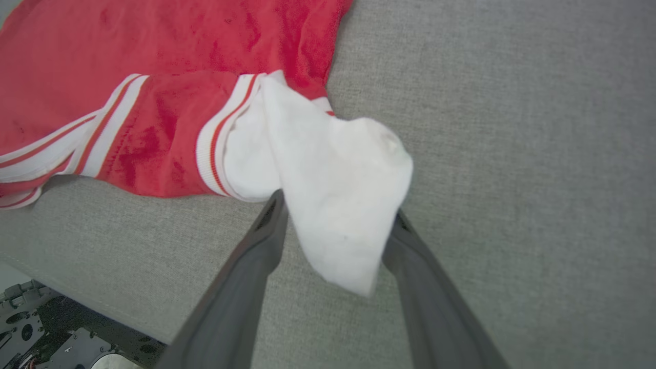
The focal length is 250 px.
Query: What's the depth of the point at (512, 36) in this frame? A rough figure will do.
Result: 14 cm
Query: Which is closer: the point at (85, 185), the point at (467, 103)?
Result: the point at (467, 103)
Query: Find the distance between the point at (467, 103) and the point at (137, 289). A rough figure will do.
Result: 21 cm
